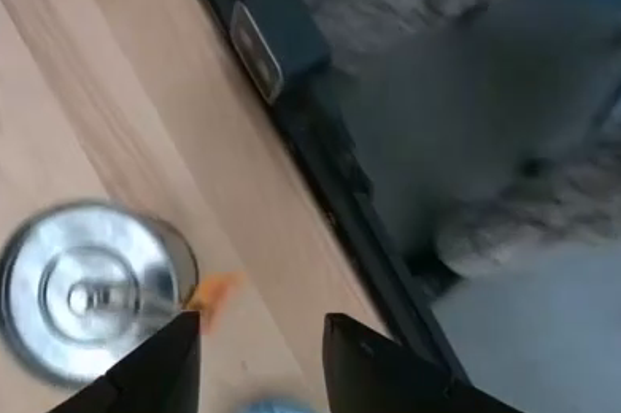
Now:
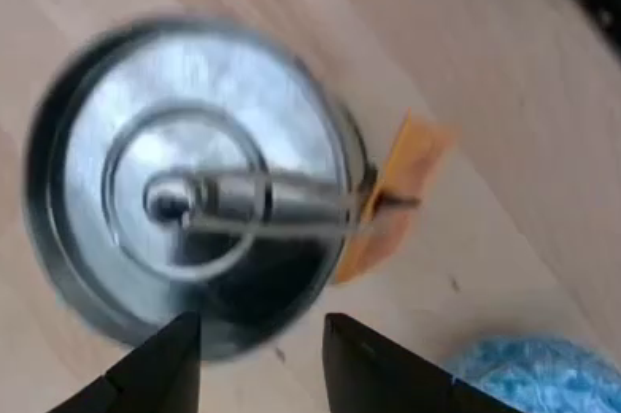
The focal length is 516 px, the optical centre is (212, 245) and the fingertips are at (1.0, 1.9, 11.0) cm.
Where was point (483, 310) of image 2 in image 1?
[260, 382]
